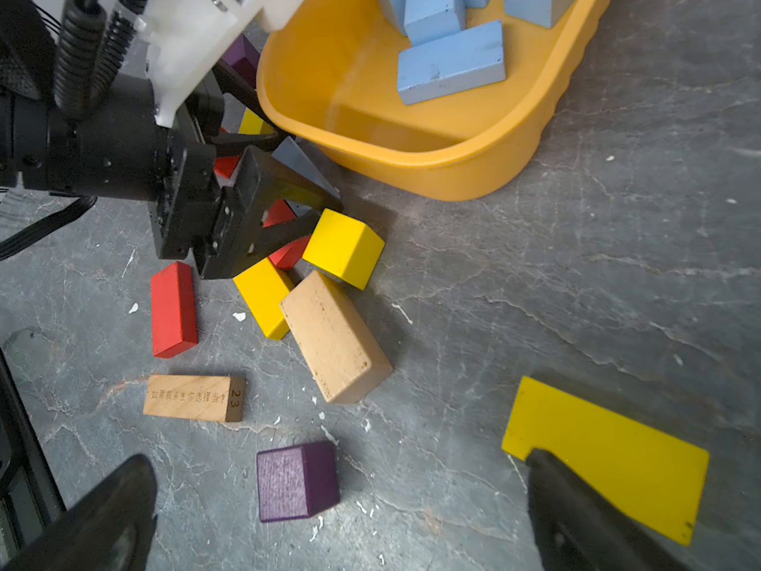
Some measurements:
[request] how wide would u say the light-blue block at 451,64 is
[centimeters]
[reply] Probably around 3.2 centimeters.
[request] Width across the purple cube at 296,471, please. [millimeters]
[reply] 39 millimeters wide.
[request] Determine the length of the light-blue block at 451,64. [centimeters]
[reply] I'd say 6.0 centimeters.
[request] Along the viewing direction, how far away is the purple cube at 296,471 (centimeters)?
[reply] Around 18.0 centimeters.
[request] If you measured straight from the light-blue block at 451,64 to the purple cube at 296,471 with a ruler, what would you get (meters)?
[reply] The distance is about 0.219 meters.
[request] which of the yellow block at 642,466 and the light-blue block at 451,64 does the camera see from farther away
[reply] The light-blue block is the farther one.
